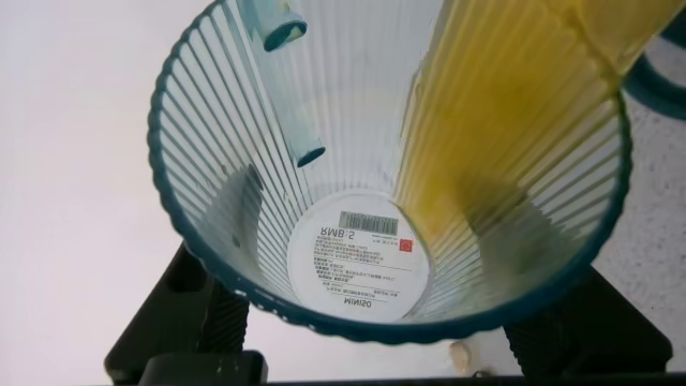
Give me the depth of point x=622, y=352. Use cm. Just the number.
6.9
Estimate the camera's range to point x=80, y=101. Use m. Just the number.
0.275
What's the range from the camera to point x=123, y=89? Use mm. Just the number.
273
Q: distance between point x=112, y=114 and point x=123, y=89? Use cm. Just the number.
2.2
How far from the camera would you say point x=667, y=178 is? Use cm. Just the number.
21.8
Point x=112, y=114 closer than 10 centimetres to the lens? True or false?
false
